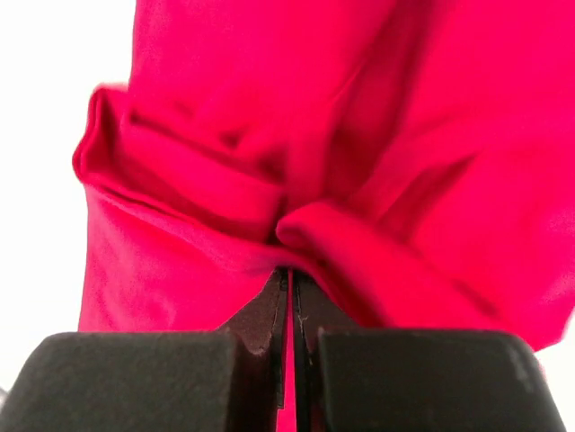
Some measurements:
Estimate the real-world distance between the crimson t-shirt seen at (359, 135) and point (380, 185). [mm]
19 mm
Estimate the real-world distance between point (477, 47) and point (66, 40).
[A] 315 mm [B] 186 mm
[B] 186 mm
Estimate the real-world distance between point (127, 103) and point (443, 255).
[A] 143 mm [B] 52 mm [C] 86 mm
[A] 143 mm
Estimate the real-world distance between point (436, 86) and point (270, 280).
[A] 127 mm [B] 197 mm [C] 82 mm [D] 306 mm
[C] 82 mm
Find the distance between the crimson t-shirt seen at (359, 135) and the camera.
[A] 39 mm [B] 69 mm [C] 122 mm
[C] 122 mm
